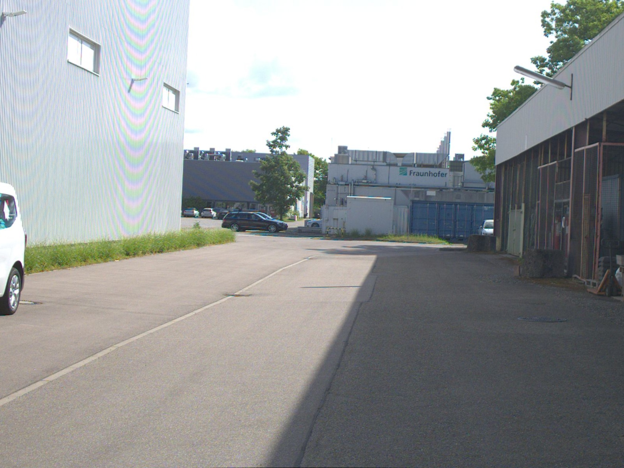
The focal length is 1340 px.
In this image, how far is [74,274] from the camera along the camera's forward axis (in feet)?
90.8

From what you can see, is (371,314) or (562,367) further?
(371,314)

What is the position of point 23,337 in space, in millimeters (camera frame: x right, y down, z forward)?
(-3300, 1179, 15240)

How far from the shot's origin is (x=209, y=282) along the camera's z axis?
2836 centimetres

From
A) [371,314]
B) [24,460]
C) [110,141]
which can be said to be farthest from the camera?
[110,141]

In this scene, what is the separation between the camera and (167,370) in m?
13.0

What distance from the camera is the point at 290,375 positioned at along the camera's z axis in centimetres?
1272

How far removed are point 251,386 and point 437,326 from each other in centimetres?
682

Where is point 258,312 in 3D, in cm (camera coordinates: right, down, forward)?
(-84, 123, 2112)

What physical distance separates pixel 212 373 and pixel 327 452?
4183mm

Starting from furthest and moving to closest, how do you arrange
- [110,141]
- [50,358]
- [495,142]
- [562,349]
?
1. [495,142]
2. [110,141]
3. [562,349]
4. [50,358]

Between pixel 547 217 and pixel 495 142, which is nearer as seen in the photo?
pixel 547 217

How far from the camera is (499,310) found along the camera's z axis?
2150 cm

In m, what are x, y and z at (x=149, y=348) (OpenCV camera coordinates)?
(-1.82, 1.28, 14.93)

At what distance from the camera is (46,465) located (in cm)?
823

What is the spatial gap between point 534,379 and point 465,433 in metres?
3.36

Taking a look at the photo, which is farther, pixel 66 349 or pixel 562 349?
pixel 562 349

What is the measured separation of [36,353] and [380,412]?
194 inches

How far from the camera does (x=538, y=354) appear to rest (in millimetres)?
15082

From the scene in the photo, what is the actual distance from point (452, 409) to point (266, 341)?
557 cm

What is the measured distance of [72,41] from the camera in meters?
38.7

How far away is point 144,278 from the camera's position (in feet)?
92.9

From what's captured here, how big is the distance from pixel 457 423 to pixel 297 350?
518 centimetres
